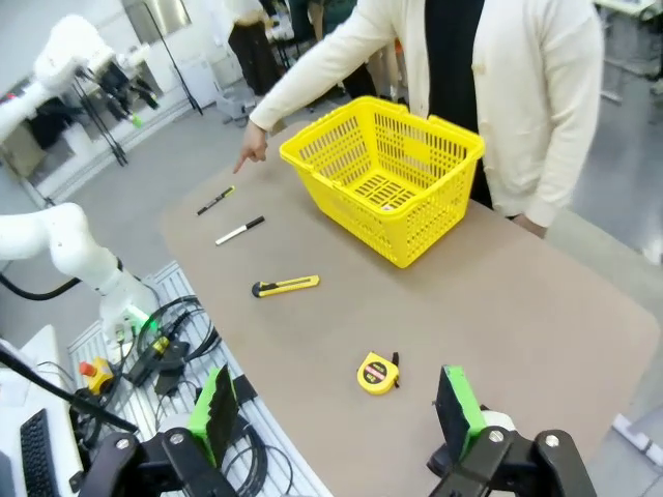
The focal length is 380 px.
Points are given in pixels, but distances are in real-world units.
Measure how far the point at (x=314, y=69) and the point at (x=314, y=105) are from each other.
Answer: 252.3 cm
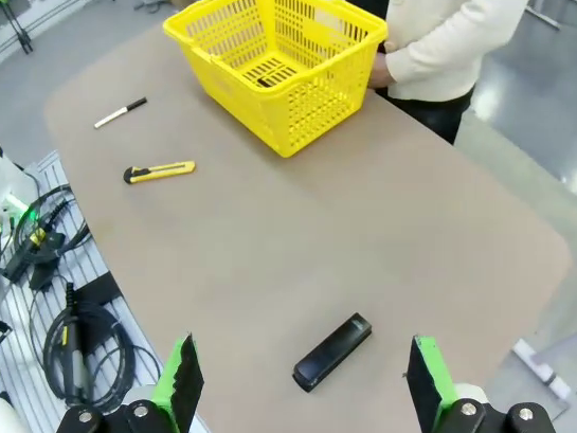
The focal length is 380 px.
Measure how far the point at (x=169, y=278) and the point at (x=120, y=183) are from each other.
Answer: 24.4 cm
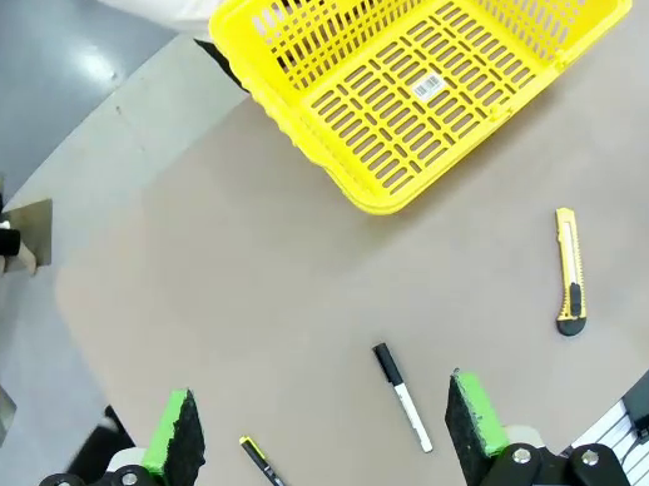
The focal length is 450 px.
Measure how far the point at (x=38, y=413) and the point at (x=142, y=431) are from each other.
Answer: 144.8 cm
